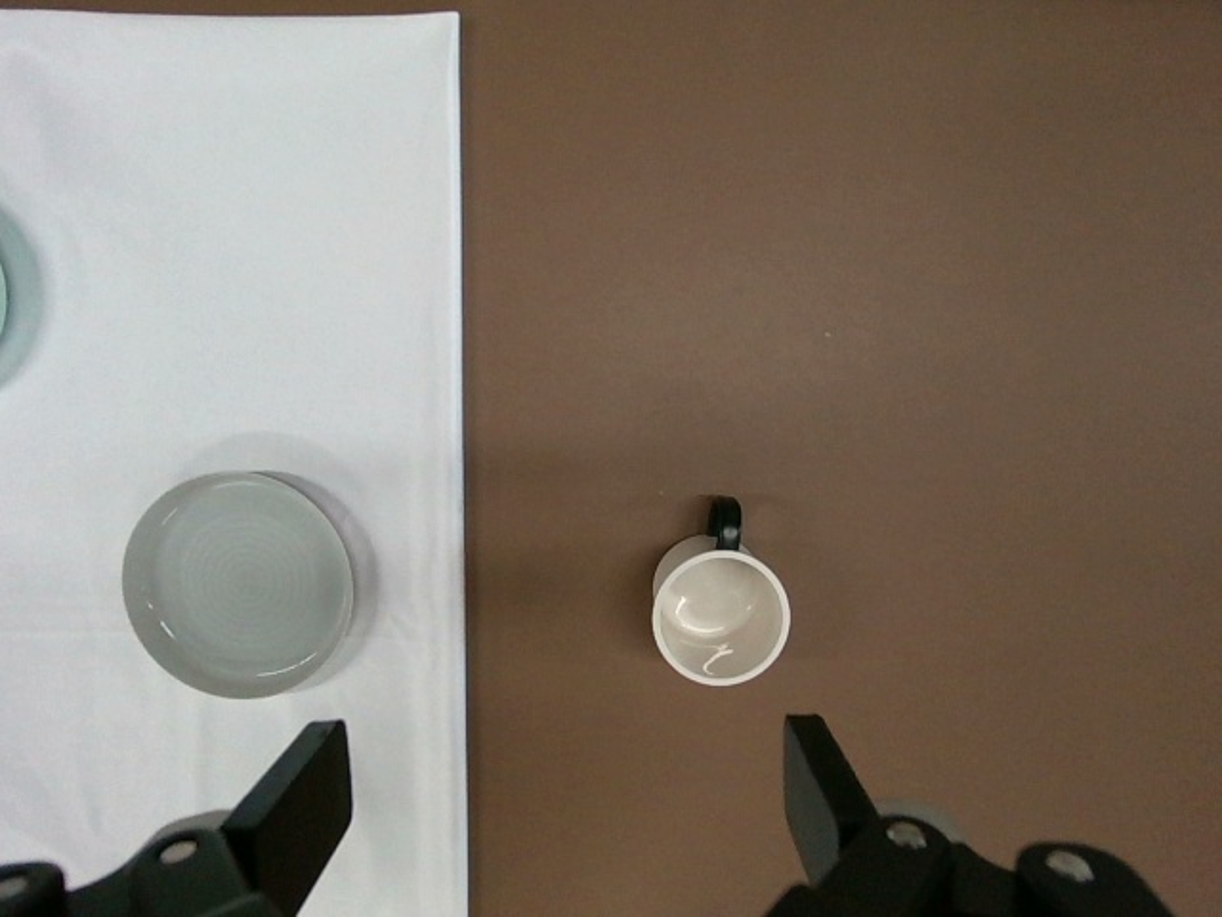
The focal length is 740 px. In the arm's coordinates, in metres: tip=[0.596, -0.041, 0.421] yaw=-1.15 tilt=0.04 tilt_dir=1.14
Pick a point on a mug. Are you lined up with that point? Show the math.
Mug: pixel (722, 616)
Where the gripper would land: (612, 492)
Error right in the picture: about 0.087 m
Error up in the picture: about -0.099 m
Picture right, in the arm's axes = (cos(yaw), sin(yaw)) = (cos(-1.15), sin(-1.15)) = (0.408, -0.913)
Picture up, in the arm's axes = (-sin(yaw), cos(yaw)) = (0.913, 0.408)
Move = error right * picture right + error up * picture up = 0.087 * (0.408, -0.913) + (-0.099) * (0.913, 0.408) = (-0.055, -0.120) m
New position = tip + move = (0.596, -0.041) + (-0.055, -0.120) = (0.541, -0.161) m
Length of the move = sqrt((-0.055)^2 + (-0.120)^2) = 0.132 m
Lined up (within 0.02 m)? 0.132 >= 0.02, so no
